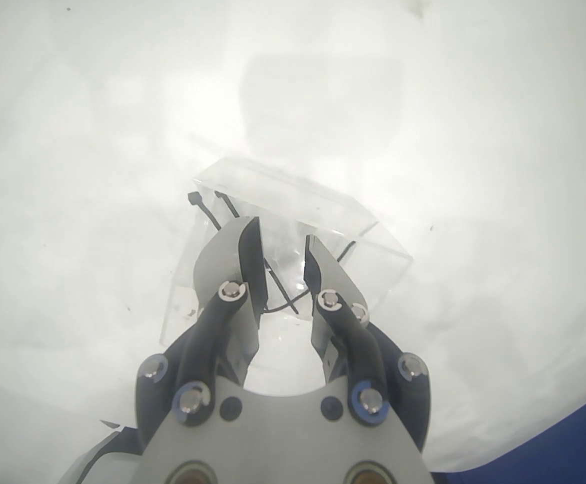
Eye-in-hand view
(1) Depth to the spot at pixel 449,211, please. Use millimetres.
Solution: 138
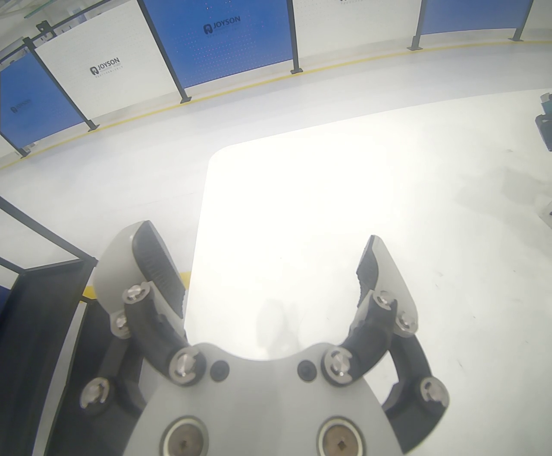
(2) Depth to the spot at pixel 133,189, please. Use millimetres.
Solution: 1628
